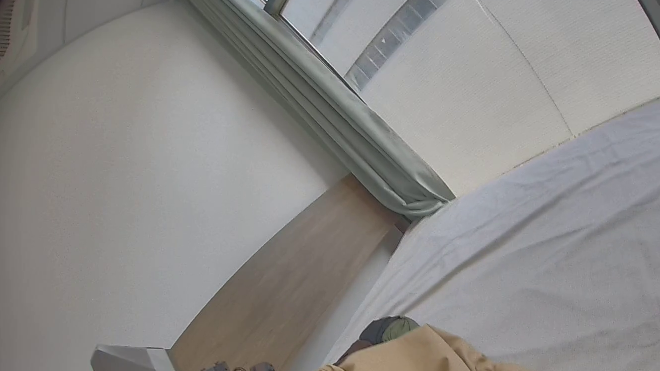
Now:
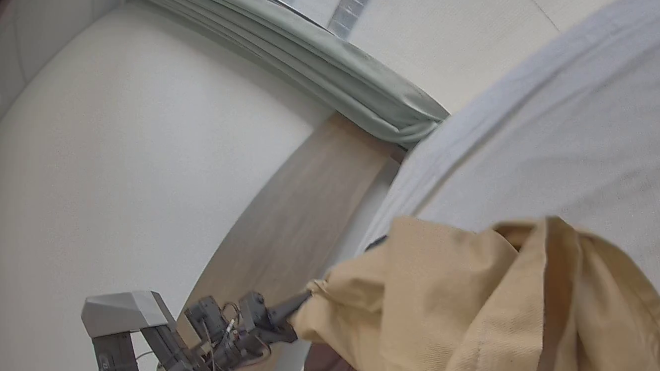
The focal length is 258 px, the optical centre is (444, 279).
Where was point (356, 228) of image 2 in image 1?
[353, 291]
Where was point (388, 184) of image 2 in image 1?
[389, 253]
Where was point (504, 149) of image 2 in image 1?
[506, 267]
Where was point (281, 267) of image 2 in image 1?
[279, 320]
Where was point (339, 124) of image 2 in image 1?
[352, 186]
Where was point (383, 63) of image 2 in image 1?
[401, 138]
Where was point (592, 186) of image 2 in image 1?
[575, 334]
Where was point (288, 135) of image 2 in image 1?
[303, 189]
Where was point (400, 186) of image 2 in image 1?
[401, 260]
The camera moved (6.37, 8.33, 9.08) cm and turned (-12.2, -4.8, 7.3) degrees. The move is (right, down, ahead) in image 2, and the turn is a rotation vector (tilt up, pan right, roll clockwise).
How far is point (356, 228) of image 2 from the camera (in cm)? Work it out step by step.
Match in image 1: (353, 291)
Lens distortion: small
Corrected for the turn = (353, 291) rotated by (12.2, 4.8, -7.3) degrees = (375, 246)
Shift in x = 375 - 356 = 19 px
Pixels from centre = 375 - 444 = -69 px
Depth = (focal length * move right - pixels from centre * move ahead) / shift = (258 * 6.37 - (-69) * 9.08) / 19 = (1643.46 - (-626.52)) / 19 = 2269.98 / 19 = 119.5 cm
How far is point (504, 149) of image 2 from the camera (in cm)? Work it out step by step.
Match in image 1: (506, 267)
Lens distortion: too large to triangulate
Estimated depth: about 46.8 cm
